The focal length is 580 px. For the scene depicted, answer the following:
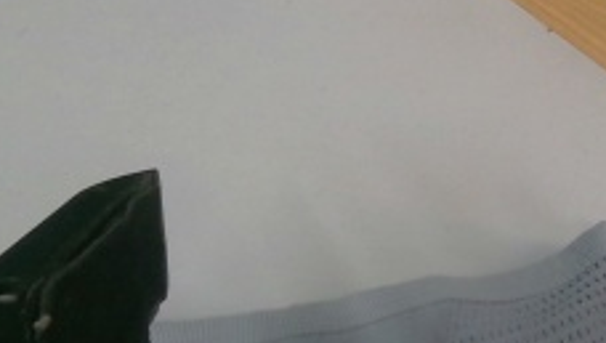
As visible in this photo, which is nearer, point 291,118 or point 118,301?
point 118,301

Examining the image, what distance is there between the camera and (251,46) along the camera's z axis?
30.1 cm

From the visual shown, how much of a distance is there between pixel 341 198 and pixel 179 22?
0.501 ft

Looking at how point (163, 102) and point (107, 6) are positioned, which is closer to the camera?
point (163, 102)

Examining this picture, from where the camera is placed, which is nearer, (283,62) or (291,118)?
(291,118)

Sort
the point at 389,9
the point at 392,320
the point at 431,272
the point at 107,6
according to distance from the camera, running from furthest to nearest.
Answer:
1. the point at 107,6
2. the point at 389,9
3. the point at 431,272
4. the point at 392,320

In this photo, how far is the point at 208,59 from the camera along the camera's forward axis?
29.8 centimetres

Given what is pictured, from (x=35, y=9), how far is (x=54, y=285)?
1.052 feet

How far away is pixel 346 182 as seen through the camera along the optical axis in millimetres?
236

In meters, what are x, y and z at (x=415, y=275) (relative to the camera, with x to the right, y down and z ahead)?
(0.041, 0.037, 0.204)

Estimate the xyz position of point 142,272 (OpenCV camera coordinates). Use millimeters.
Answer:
(-23, 14, 85)

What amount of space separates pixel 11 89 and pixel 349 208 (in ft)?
0.602

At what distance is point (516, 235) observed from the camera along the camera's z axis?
210 millimetres

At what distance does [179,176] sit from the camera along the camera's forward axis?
0.811 feet

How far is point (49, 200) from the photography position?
246mm

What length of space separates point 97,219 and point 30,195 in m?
0.191

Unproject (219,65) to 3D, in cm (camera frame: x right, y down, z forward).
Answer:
(-4.1, -5.3, 29.4)

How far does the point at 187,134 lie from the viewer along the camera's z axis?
26.4 cm

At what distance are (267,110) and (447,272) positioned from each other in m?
0.114

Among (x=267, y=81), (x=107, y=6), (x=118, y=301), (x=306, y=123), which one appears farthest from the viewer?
(x=107, y=6)

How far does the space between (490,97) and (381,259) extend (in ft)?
0.331

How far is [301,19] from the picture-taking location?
31.2 centimetres

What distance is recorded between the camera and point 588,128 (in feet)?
0.789
